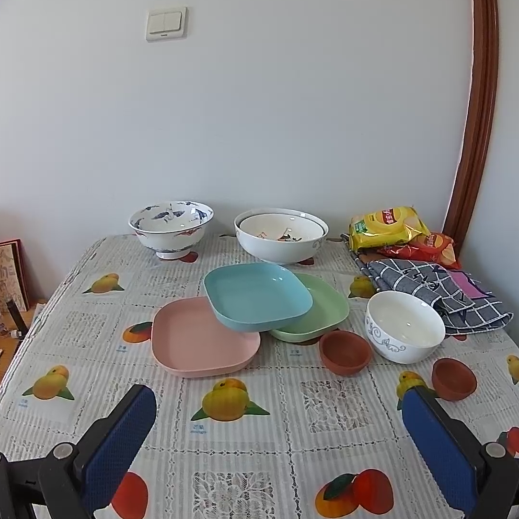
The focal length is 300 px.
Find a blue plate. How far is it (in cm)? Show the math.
Location: (256, 295)
Opposite edges: (210, 302), (308, 290)
Size in the image = √((308 − 210)² + (302 − 290)²) = 99 px
Physical size ≈ 14.1 cm
Depth = focal length × physical size / size in the image = 300 × 14.1 / 99 = 42.7 cm
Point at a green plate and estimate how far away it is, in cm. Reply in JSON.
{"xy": [328, 310], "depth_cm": 47.8}
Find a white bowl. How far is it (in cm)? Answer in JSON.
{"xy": [403, 328], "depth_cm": 43.0}
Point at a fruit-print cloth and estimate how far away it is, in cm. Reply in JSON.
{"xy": [232, 501], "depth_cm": 23.2}
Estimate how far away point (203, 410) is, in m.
0.314
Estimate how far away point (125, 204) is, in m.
0.631
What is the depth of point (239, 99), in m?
0.538
